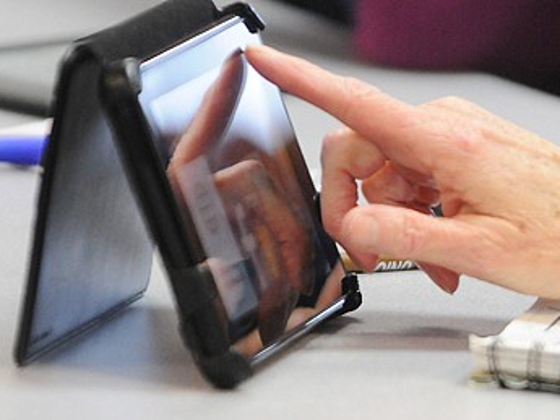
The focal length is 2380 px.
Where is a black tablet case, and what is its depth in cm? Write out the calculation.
Position in the image: (112, 208)
Edges: (112, 26), (112, 315)
Apparent span = 315 - 26 = 289 px
Real span ≈ 11.9 cm
Distance from the camera = focal length · real span / apparent span = 2380 · 11.9 / 289 = 98.0 cm
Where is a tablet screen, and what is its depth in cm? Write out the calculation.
Position in the image: (241, 185)
Edges: (192, 39), (289, 331)
Apparent span = √((289 - 192)² + (331 - 39)²) = 308 px
Real span ≈ 12.8 cm
Distance from the camera = focal length · real span / apparent span = 2380 · 12.8 / 308 = 98.9 cm
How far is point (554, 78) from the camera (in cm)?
158.8
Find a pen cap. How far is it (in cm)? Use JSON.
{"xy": [13, 150], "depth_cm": 130.8}
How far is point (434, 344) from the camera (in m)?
1.021
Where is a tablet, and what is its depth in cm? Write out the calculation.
Position in the image: (185, 206)
Edges: (127, 57), (244, 378)
Apparent span = √((244 - 127)² + (378 - 57)²) = 342 px
Real span ≈ 14.1 cm
Distance from the camera = focal length · real span / apparent span = 2380 · 14.1 / 342 = 98.1 cm
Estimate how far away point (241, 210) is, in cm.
98.4
